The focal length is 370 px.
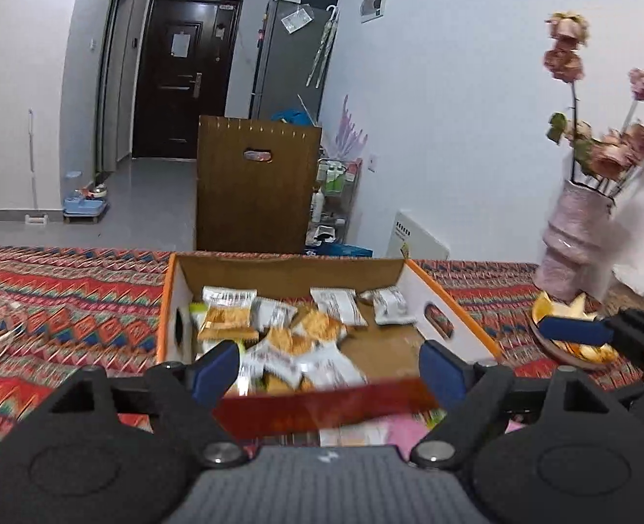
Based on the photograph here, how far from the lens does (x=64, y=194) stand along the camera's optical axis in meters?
2.19

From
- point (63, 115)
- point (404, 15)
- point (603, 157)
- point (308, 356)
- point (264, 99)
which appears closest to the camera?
point (308, 356)

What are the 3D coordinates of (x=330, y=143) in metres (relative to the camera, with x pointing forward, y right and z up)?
(2.525, 0.059, 0.850)

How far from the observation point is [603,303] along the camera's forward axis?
1.825 feet

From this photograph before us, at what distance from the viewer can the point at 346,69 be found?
89.79 inches

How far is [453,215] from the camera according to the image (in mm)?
1246

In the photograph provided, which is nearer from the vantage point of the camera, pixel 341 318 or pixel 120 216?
pixel 341 318

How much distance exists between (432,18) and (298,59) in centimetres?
157.8

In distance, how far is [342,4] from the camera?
7.778 ft

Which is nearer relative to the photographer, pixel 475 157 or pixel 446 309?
pixel 446 309

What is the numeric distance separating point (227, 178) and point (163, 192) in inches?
91.03

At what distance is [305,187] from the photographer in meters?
1.16

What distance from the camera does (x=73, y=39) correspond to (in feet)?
5.75

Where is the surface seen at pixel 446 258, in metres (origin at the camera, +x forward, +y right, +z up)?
(1.258, 0.447, 0.013)

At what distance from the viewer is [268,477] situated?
5.3 cm

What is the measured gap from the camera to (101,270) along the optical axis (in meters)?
0.47

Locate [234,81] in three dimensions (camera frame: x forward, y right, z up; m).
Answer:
(4.069, -1.098, 2.246)

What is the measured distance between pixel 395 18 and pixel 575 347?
6.020ft

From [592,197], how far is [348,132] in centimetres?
183.8

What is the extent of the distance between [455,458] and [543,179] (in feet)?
3.31

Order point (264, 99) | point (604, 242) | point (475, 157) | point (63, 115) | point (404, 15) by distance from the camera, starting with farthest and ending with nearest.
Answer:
point (264, 99) → point (63, 115) → point (404, 15) → point (475, 157) → point (604, 242)

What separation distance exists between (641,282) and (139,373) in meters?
0.79

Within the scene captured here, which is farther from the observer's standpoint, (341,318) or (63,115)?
(63,115)
